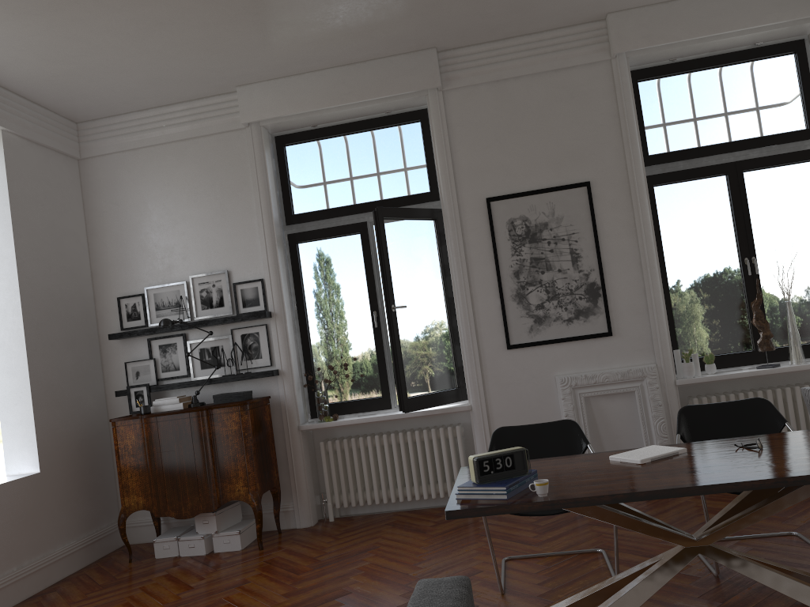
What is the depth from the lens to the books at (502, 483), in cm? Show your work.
Edge pixels: (458, 490), (537, 477)
True size across the view ≈ 37.5 cm
Size in pixels = sqrt((537 - 458)^2 + (490 - 477)^2) = 80 px
Focal length ≈ 700 px
Distance from the camera = focal length * true size / size in pixels = 700 * 37.5 / 80 = 328.1 cm
